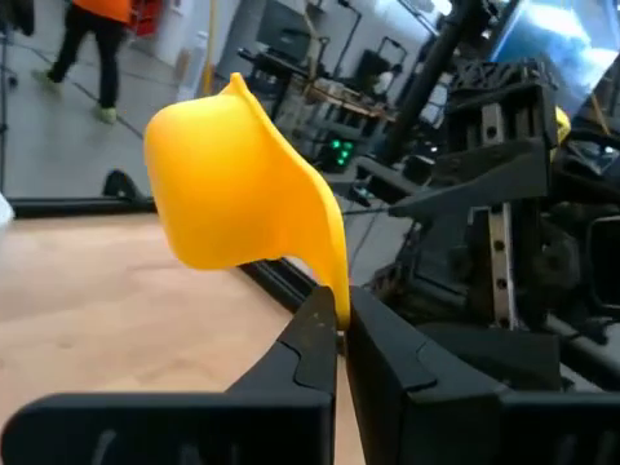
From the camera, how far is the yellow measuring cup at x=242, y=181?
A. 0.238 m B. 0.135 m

B

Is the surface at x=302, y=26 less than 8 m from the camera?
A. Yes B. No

A

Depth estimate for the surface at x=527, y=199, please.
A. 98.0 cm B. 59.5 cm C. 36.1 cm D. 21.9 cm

D

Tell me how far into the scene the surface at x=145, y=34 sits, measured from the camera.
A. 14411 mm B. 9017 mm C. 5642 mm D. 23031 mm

C

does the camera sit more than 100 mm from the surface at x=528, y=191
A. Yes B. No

A

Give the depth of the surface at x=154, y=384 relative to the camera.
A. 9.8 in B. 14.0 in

B

